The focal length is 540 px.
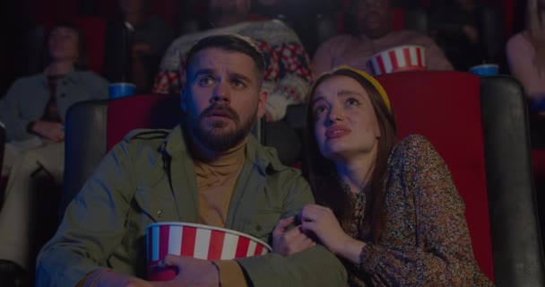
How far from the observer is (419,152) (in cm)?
118

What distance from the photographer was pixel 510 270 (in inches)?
47.6

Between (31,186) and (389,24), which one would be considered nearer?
(31,186)

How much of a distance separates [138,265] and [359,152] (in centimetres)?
56

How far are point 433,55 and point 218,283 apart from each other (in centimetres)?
193

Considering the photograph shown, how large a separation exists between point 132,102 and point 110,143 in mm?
127

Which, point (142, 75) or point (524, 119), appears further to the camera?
point (142, 75)

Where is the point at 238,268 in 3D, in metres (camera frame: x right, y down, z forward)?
(-0.06, 0.21, 0.90)

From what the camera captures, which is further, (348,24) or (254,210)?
(348,24)

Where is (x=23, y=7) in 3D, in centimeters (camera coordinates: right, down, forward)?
(-156, -85, 337)

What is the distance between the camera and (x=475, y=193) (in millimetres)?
1279

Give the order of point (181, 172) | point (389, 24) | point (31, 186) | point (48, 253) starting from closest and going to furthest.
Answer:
point (48, 253)
point (181, 172)
point (31, 186)
point (389, 24)

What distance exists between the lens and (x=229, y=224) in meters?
1.19

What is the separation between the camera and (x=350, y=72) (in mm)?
1370

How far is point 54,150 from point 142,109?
0.75 metres

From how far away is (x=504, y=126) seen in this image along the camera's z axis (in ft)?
4.27

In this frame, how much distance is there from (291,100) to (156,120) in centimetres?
72

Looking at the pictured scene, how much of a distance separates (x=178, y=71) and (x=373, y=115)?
1.26 meters

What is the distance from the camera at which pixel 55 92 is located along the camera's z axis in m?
2.59

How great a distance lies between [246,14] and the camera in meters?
2.53

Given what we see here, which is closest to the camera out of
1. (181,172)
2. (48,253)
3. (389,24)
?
(48,253)

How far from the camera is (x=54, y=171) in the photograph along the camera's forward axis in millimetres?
1961

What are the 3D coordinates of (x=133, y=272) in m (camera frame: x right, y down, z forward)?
(-0.30, 0.28, 1.15)
